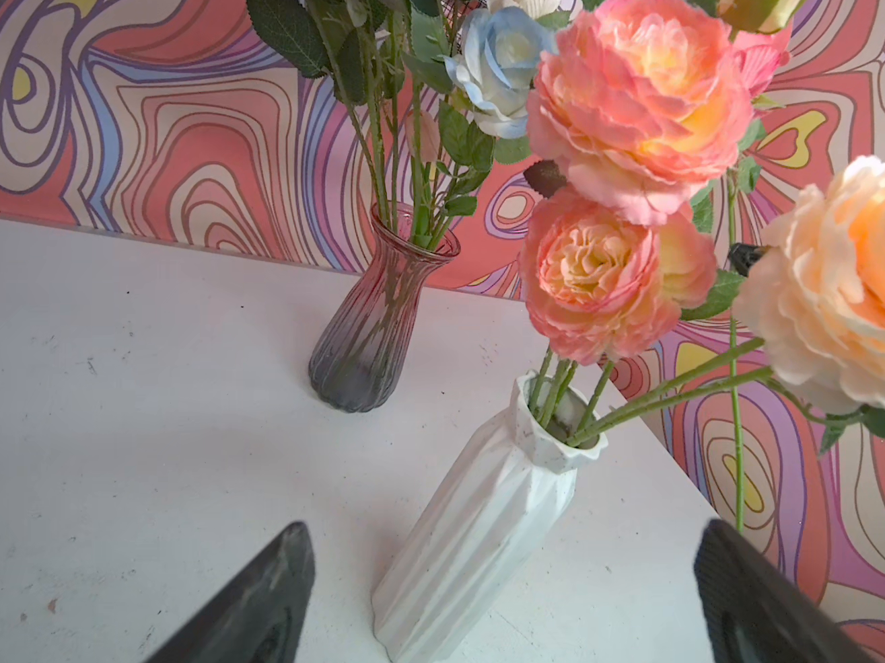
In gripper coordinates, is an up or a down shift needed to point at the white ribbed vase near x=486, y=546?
Down

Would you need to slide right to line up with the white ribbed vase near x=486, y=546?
No

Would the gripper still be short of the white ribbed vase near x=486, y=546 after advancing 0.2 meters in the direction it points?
No

